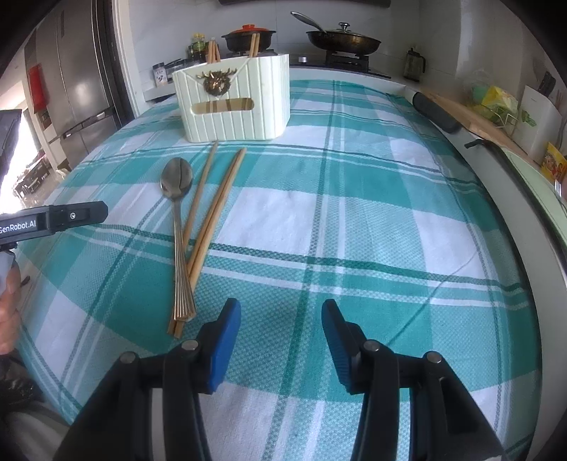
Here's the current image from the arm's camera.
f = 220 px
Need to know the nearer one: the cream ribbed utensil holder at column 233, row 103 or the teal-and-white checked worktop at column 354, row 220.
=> The teal-and-white checked worktop is nearer the lens.
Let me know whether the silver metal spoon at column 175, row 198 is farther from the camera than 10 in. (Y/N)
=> N
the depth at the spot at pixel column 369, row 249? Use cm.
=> I'd say 16.3 cm.
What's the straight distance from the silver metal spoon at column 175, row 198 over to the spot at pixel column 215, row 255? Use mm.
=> About 95 mm, straight-line.
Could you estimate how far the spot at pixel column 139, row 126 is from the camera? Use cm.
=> 42.6 cm, roughly.
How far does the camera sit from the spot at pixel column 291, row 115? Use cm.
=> 34.8 cm or so.
